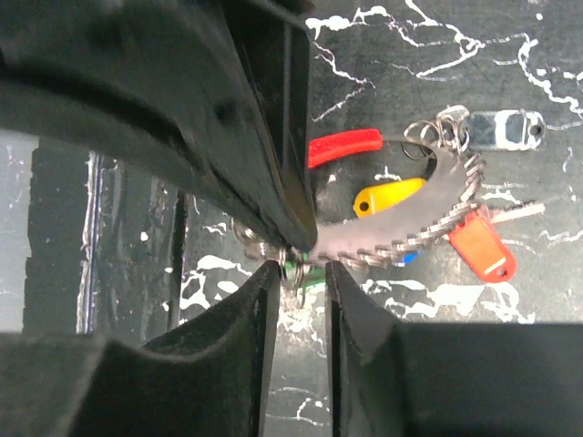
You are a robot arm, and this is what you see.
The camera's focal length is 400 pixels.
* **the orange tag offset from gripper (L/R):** Right 9.4 cm
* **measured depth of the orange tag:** 21.8 cm
